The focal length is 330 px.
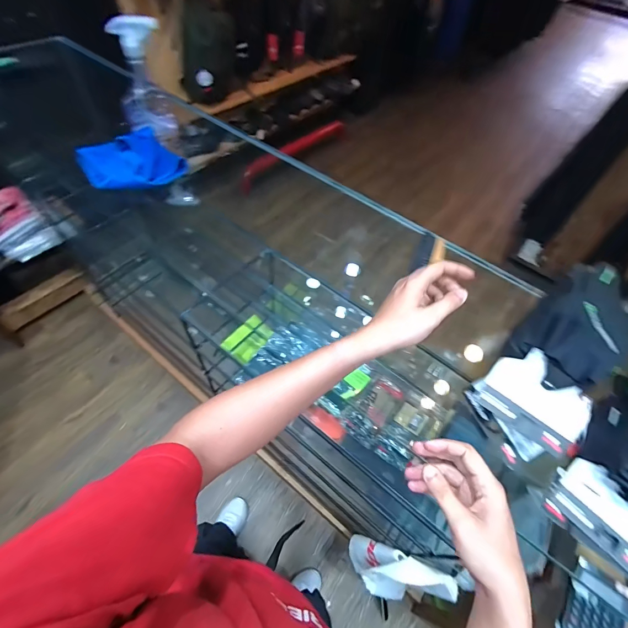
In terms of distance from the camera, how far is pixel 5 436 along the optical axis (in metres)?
1.372

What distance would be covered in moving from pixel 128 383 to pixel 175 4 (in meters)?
1.814

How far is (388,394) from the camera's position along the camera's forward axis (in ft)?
3.191

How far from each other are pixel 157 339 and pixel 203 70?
139.8 cm

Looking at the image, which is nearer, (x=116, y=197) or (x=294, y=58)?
(x=116, y=197)

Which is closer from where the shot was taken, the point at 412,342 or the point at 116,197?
the point at 412,342

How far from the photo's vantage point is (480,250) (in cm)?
253.4

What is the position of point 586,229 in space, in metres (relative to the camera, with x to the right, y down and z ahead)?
(1.537, -0.477, 1.839)

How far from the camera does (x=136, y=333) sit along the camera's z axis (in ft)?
5.531

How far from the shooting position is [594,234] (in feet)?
5.985

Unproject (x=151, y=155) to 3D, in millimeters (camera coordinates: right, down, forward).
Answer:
(-350, -341, 702)

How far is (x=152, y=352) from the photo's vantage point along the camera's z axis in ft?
5.588

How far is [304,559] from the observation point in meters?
1.286

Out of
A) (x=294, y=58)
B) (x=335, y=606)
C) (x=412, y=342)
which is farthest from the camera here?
(x=294, y=58)

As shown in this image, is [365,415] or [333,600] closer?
[365,415]

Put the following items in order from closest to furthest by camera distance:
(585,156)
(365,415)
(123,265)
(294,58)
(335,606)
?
1. (365,415)
2. (335,606)
3. (123,265)
4. (585,156)
5. (294,58)

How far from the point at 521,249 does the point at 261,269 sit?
1.877 m

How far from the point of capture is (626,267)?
79.11 inches

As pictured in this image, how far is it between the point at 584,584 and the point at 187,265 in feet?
6.522

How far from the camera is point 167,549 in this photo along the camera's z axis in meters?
0.250

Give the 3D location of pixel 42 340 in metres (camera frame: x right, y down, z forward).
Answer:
(-1.356, 0.131, 1.631)

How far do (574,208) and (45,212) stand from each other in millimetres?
2687

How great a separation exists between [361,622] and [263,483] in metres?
0.589
